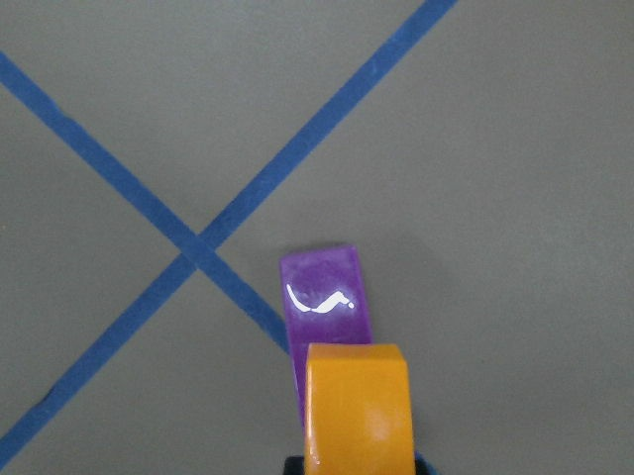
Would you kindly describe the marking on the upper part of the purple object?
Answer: It has a white, curved, wavy mark on it.
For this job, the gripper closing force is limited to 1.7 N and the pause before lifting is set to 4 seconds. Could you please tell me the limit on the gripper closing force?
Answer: 1.7 N
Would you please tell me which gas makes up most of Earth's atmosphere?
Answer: Nitrogen makes up most of Earth's atmosphere.
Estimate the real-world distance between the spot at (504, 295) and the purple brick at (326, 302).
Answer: 8.2 centimeters
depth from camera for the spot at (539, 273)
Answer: 19.8 centimeters
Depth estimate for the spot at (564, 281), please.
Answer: 19.8 centimeters
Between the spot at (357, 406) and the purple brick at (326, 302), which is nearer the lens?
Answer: the spot at (357, 406)
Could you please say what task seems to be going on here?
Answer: The gripper seems to be positioned over the objects on the grey surface, perhaps to pick one up or place one.
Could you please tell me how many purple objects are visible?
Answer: There is one purple object visible.
